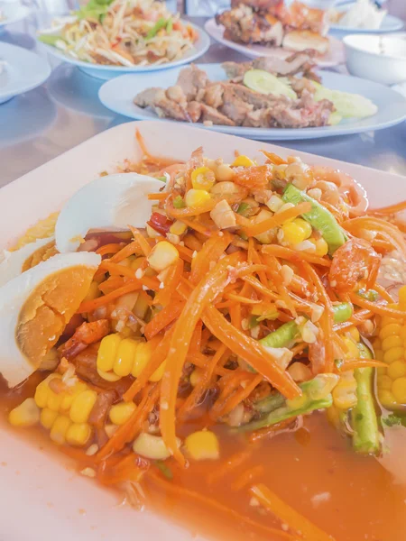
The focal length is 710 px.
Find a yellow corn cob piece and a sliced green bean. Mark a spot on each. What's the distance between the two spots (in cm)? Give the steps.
Yellow corn cob piece: at (124, 358), depth ≈ 29.1 cm
Sliced green bean: at (318, 217), depth ≈ 30.6 cm
Gap across the image ≈ 10.0 cm
Depth gap = 30.6 - 29.1 = 1.5 cm
Straight-line distance = √(gap across the image² + depth gap²) = √(10.0² + 1.5²) = 10.1 cm
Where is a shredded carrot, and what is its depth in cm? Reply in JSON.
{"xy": [183, 346], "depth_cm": 27.4}
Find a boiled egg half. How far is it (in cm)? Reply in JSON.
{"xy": [106, 207], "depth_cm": 32.4}
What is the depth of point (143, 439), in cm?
27.9
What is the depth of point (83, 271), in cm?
29.7
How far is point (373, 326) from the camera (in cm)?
32.2
